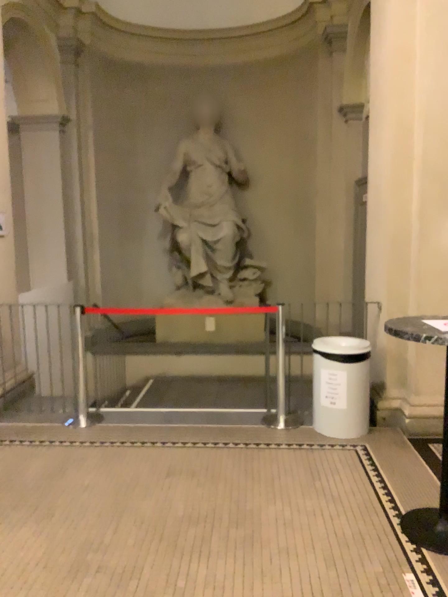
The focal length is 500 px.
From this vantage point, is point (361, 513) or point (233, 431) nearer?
point (361, 513)

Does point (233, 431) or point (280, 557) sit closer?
point (280, 557)

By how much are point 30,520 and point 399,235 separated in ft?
10.7

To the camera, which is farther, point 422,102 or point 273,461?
point 422,102

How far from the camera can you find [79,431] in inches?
159

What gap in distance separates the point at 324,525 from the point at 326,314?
6.67ft

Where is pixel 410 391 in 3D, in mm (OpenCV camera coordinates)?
(1505, 802, 4027)

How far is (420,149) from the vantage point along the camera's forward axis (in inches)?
149

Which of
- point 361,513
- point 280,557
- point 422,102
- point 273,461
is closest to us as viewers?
point 280,557

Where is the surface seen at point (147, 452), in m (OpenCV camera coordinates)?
(-0.56, 1.17, 3.67)

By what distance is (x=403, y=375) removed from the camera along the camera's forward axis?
4.10m

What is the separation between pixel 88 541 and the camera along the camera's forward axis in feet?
8.55

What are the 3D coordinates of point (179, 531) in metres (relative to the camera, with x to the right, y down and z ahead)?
(-0.23, 1.28, 2.68)

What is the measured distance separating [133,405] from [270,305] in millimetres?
1559

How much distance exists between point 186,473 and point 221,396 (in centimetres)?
146

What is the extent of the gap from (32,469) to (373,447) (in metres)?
2.41

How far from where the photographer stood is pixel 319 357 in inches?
156

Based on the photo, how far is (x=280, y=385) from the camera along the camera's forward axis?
413cm

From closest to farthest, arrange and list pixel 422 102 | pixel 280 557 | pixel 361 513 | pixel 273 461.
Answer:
pixel 280 557 < pixel 361 513 < pixel 273 461 < pixel 422 102

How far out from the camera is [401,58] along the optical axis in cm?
388

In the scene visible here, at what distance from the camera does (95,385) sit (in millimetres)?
4887

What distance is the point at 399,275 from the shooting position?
4.08m

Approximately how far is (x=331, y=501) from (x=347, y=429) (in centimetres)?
98
